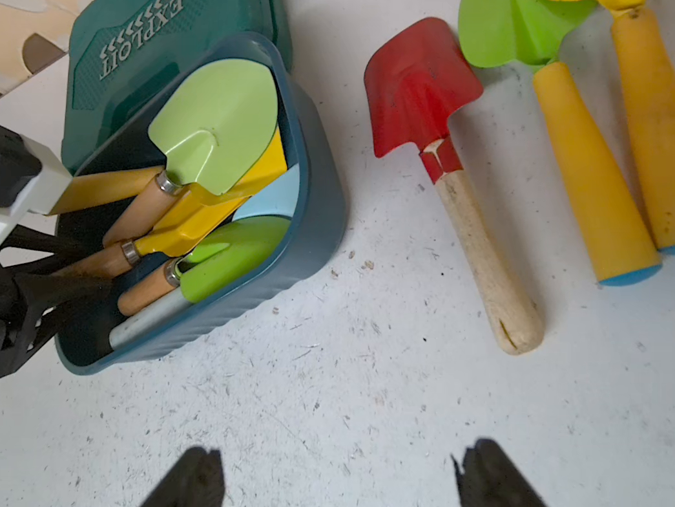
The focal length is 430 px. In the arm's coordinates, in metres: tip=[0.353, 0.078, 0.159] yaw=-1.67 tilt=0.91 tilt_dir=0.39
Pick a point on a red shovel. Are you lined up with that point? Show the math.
Red shovel: at (422, 85)
Going straight down, the gripper lands at: (489, 419)
Gap right in the picture ≈ -0.014 m
Gap up in the picture ≈ 0.169 m
Picture right, in the arm's axes = (cos(yaw), sin(yaw)) = (cos(-1.67), sin(-1.67)) = (-0.099, -0.995)
Picture up, in the arm's axes = (-sin(yaw), cos(yaw)) = (0.995, -0.099)
Move = gap right × picture right + gap up × picture up = -0.014 × (-0.099, -0.995) + 0.169 × (0.995, -0.099) = (0.170, -0.003) m
Goal = tip + move = (0.353, 0.078) + (0.170, -0.003) = (0.523, 0.075) m
Distance to move = √(0.170² + (-0.003)²) = 0.170 m
Lined up (within 0.02 m)? 0.170 ≥ 0.02, so no
